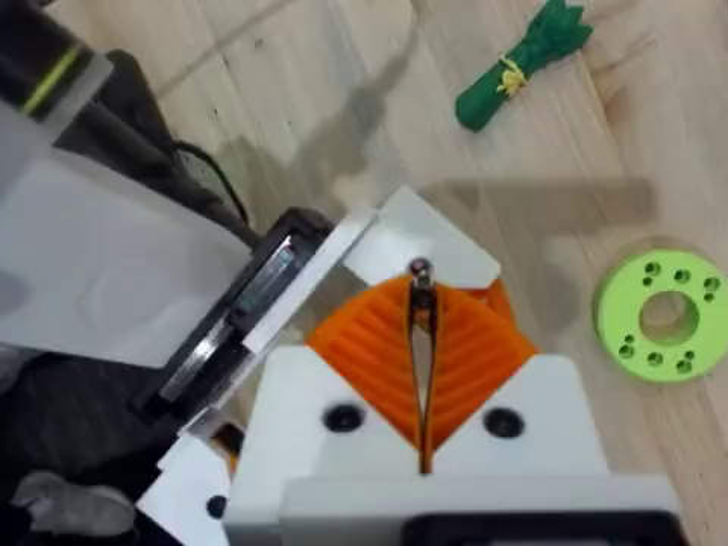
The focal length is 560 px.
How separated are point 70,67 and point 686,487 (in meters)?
0.439

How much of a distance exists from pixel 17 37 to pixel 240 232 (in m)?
0.124

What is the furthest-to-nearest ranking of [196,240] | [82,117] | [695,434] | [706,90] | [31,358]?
[31,358] → [695,434] → [706,90] → [82,117] → [196,240]

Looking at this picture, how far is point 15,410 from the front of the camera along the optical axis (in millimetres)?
1550

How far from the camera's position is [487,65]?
0.368m

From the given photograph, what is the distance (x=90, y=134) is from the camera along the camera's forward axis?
21.7 cm

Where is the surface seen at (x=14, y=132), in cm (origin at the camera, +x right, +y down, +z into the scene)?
(-7.9, -3.2, 13.3)

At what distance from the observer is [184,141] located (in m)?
0.413

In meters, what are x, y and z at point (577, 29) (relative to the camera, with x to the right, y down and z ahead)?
(0.133, -0.153, 0.336)

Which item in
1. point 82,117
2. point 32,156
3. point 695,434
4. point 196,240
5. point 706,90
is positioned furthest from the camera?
point 695,434

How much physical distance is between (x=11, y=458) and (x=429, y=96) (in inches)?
66.11

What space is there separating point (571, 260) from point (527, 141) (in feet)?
0.286

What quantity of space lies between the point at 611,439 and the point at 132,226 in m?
0.354

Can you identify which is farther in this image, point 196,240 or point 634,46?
point 634,46

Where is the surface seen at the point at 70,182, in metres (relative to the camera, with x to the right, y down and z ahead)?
(-0.076, -0.024, 0.150)

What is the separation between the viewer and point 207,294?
20.7cm

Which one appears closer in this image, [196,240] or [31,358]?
[196,240]

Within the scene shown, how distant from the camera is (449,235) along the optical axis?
21.6cm

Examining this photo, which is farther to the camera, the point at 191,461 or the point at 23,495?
the point at 23,495

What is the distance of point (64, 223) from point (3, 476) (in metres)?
1.787

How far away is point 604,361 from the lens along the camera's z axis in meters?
0.380

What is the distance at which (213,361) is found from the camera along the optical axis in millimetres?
223

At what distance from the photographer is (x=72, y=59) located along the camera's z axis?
0.392 ft
